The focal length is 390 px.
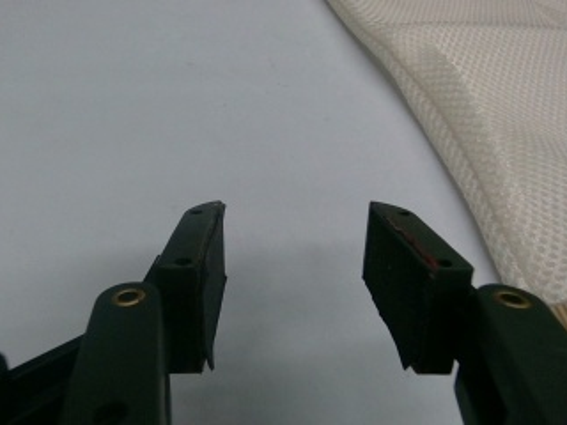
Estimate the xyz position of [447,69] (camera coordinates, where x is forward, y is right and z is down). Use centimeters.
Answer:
(20.8, 8.6, -7.5)

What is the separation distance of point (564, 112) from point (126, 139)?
231mm

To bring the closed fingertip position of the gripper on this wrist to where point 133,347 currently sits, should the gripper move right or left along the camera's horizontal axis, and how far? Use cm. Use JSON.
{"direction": "left", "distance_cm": 2.5}

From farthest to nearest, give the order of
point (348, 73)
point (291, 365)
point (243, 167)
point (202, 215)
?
point (348, 73), point (243, 167), point (291, 365), point (202, 215)

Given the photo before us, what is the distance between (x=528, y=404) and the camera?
2.04 inches

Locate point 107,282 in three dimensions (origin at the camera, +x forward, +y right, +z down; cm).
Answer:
(12.9, -6.1, 2.4)

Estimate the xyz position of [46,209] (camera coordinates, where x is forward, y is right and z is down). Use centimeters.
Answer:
(14.0, -9.0, -0.1)

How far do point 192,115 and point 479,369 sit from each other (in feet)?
0.517

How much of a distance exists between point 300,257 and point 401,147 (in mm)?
87

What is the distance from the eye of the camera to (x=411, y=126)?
0.686 ft

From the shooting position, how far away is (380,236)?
0.313ft

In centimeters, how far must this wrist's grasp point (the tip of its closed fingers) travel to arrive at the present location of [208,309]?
4.1

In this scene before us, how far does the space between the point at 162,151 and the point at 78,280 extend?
0.219 ft

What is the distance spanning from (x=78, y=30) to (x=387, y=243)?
212 millimetres

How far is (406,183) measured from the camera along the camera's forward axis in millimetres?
183

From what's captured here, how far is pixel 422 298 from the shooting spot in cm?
7.7

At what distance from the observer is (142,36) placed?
0.705 feet

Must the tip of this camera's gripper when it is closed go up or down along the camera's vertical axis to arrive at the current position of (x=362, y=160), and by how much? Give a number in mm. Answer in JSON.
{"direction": "up", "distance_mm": 33}

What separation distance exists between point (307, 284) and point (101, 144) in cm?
10.7

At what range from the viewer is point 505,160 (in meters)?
0.188

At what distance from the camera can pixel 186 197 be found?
0.155 metres

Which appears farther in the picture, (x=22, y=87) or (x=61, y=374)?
(x=22, y=87)

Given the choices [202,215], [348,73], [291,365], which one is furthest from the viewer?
[348,73]

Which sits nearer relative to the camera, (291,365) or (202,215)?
(202,215)

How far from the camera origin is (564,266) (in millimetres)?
162

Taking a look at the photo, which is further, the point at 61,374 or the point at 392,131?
the point at 392,131

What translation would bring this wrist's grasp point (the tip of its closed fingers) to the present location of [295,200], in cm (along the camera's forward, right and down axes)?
(5.1, 0.2, -1.2)
